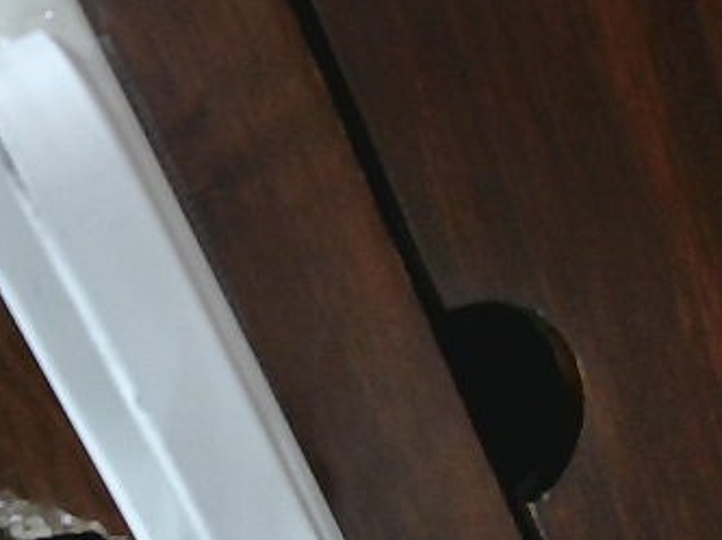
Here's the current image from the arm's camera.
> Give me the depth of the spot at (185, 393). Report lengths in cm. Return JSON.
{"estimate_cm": 13.1}
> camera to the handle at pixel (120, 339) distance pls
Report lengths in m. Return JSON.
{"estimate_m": 0.128}
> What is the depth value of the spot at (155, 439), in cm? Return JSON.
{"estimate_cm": 13.1}
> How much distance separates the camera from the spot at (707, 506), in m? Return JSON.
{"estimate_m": 0.193}
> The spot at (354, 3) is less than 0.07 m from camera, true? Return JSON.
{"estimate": false}
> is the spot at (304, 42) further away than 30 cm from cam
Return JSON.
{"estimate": false}
